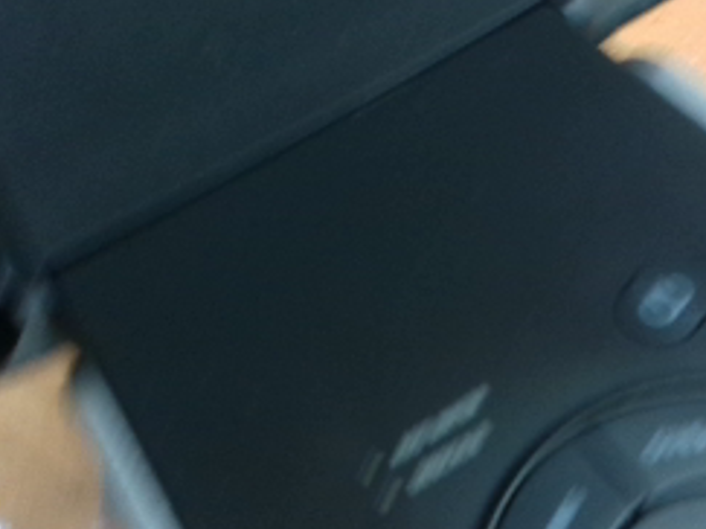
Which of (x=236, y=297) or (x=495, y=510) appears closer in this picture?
(x=495, y=510)

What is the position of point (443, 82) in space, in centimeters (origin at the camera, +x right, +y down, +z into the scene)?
(1.6, -3.3, 16.2)

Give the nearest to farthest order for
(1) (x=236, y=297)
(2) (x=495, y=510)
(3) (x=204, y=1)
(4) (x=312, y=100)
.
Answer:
(2) (x=495, y=510), (1) (x=236, y=297), (4) (x=312, y=100), (3) (x=204, y=1)

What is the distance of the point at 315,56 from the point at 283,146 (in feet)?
0.074

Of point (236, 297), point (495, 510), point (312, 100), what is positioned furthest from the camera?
point (312, 100)

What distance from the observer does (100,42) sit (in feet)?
0.604

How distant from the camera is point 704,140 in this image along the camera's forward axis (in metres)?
0.144

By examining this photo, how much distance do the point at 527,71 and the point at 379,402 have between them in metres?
0.069

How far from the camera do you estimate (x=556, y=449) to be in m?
0.119

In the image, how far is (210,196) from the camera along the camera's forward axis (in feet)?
0.514

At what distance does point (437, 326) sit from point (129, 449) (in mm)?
50

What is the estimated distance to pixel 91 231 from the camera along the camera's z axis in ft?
0.515

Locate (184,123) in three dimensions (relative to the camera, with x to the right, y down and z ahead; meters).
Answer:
(-0.031, -0.026, 0.168)

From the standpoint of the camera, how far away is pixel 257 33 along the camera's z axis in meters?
0.178

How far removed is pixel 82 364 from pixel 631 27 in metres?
0.514

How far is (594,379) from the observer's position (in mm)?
124

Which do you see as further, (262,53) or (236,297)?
(262,53)

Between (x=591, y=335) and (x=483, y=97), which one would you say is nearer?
(x=591, y=335)

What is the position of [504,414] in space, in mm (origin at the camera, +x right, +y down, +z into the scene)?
(21, 21, 124)

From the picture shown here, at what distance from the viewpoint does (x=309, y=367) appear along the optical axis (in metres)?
0.134

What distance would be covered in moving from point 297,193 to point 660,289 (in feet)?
0.203

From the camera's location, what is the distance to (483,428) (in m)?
0.123
